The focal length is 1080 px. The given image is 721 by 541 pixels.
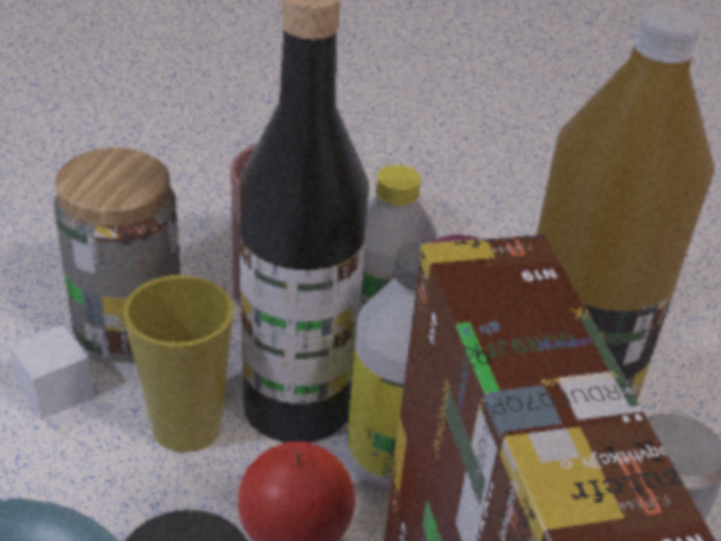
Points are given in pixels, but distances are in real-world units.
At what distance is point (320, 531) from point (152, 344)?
0.15 m

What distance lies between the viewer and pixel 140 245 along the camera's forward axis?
715 millimetres

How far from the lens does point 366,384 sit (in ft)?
2.14

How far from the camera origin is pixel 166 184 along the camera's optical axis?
0.72 meters

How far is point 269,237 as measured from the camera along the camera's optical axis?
62.5 centimetres

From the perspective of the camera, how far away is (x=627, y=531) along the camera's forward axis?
13.16 inches

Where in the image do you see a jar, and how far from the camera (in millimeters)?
[114, 239], 705 millimeters

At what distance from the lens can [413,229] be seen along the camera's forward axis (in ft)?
2.40

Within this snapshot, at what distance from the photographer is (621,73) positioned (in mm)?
572

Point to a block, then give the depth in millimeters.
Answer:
(51, 372), 712 millimeters

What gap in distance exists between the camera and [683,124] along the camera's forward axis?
22.22 inches

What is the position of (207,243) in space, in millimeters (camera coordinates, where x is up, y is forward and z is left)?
(21, 893, 125)

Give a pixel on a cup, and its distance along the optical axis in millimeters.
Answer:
[180, 370], 657 millimeters

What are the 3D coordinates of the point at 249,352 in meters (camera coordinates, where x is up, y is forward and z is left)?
(-0.053, 0.697, 0.071)
